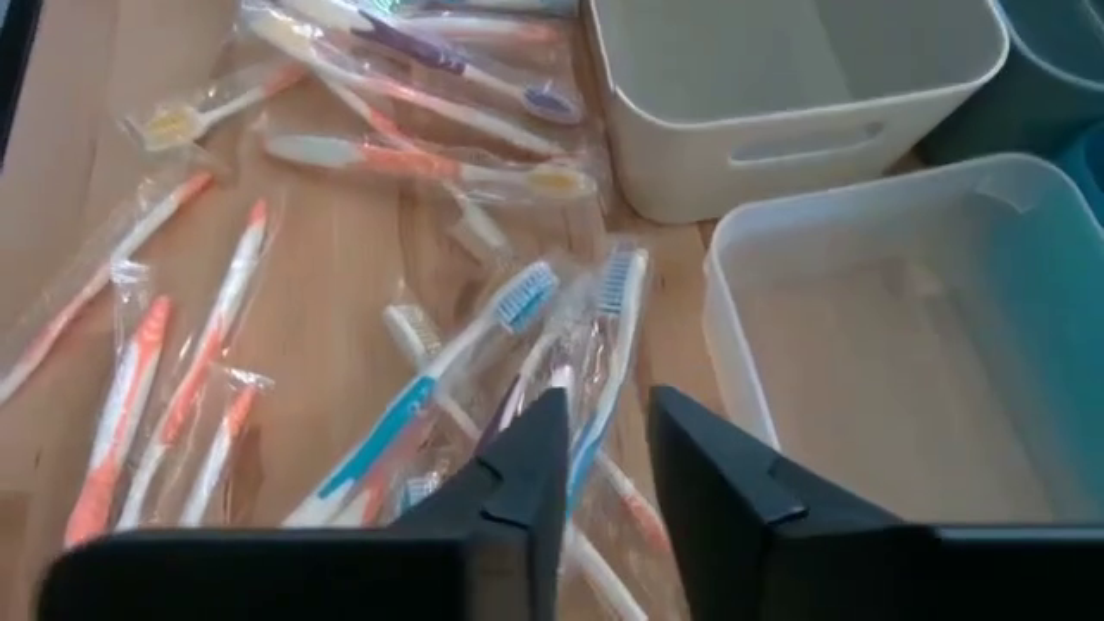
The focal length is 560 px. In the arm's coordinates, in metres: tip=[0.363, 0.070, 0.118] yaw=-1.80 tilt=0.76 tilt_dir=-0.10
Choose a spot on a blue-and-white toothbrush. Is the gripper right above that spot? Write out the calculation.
Blue-and-white toothbrush: at (514, 307)
Spot straight below the gripper: (625, 473)
Gap right in the picture ≈ -0.041 m
Gap up in the picture ≈ 0.059 m
Picture right, in the arm's axes = (cos(yaw), sin(yaw)) = (cos(-1.80), sin(-1.80)) = (-0.227, -0.974)
Picture up, in the arm's axes = (-sin(yaw), cos(yaw)) = (0.974, -0.227)
Move = gap right × picture right + gap up × picture up = -0.041 × (-0.227, -0.974) + 0.059 × (0.974, -0.227) = (0.067, 0.027) m
New position = tip + move = (0.363, 0.070) + (0.067, 0.027) = (0.430, 0.097) m
Distance to move = √(0.067² + 0.027²) = 0.072 m
Lined up (within 0.02 m)? 0.072 ≥ 0.02, so no
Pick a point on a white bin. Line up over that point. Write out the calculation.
White bin: at (777, 95)
Spot straight below the gripper: (625, 473)
Gap right in the picture ≈ 0.084 m
Gap up in the picture ≈ 0.183 m
Picture right, in the arm's axes = (cos(yaw), sin(yaw)) = (cos(-1.80), sin(-1.80)) = (-0.227, -0.974)
Picture up, in the arm's axes = (-sin(yaw), cos(yaw)) = (0.974, -0.227)
Move = gap right × picture right + gap up × picture up = 0.084 × (-0.227, -0.974) + 0.183 × (0.974, -0.227) = (0.159, -0.123) m
New position = tip + move = (0.363, 0.070) + (0.159, -0.123) = (0.522, -0.053) m
Distance to move = √(0.159² + (-0.123)²) = 0.201 m
Lined up before the move (within 0.02 m)? 0.201 ≥ 0.02, so no
